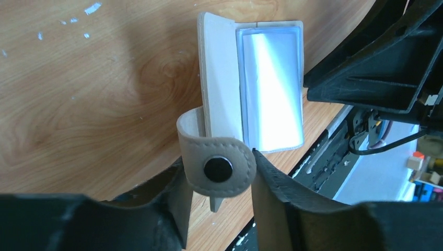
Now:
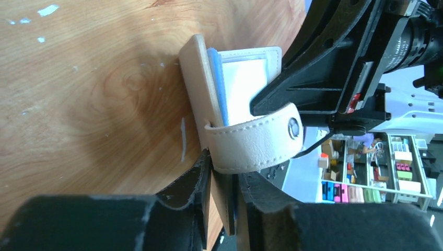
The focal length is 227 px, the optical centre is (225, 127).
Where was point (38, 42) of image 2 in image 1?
[84, 38]
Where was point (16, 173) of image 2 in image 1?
[67, 143]
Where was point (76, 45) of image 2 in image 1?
[116, 37]
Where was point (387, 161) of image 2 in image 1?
out of view
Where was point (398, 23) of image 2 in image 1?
out of view
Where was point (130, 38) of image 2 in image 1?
[170, 26]
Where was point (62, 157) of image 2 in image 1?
[102, 134]
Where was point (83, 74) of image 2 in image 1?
[121, 64]
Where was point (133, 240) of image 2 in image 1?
on the gripper
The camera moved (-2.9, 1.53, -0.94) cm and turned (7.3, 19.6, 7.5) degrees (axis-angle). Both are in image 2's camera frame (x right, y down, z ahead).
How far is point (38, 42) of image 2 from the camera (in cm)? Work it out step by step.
Same point in image 1: (84, 38)
Lens distortion: small
Without the rotation = (84, 38) rotated by (-7.3, -19.6, -7.5) degrees = (-62, 75)
Parallax in x = -62 - 38 = -100 px
Pixels from centre = -62 - 225 = -287 px
Depth = (focal length * move right - pixels from centre * move ahead) / parallax = (227 * (-2.9) - (-287) * (-0.94)) / (-100) = (-658.3 - 269.78) / (-100) = -928.08 / (-100) = 9.3 cm
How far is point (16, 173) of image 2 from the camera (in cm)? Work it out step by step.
Same point in image 1: (67, 143)
Lens distortion: small
Without the rotation = (67, 143) rotated by (-7.3, -19.6, -7.5) degrees = (-93, 222)
Parallax in x = -93 - 16 = -109 px
Pixels from centre = -93 - 225 = -318 px
Depth = (focal length * move right - pixels from centre * move ahead) / parallax = (227 * (-2.9) - (-318) * (-0.94)) / (-109) = (-658.3 - 298.92) / (-109) = -957.22 / (-109) = 8.8 cm
